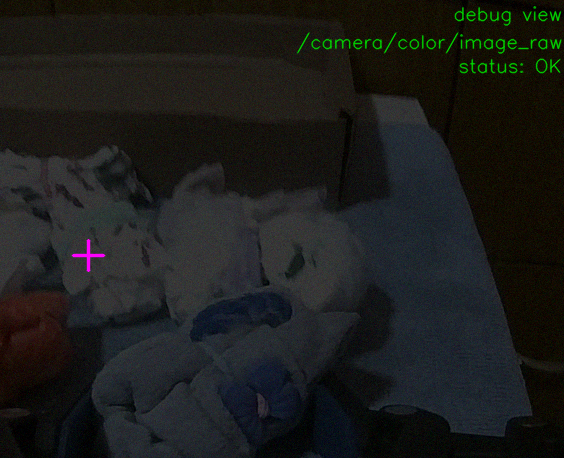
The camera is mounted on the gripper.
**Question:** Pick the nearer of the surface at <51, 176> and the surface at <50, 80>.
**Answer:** surface at <51, 176>

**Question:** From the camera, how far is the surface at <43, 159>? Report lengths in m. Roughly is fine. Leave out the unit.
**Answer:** 0.29

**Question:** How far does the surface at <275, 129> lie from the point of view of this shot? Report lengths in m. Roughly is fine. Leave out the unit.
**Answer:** 0.28

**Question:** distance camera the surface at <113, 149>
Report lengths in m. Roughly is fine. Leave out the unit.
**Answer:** 0.28

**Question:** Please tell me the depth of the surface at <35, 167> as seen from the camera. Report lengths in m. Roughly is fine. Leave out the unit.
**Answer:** 0.28

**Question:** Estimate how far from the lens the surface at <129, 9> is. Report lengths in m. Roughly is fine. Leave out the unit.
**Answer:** 0.53

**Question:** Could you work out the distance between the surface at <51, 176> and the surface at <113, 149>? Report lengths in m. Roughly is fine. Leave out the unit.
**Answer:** 0.03

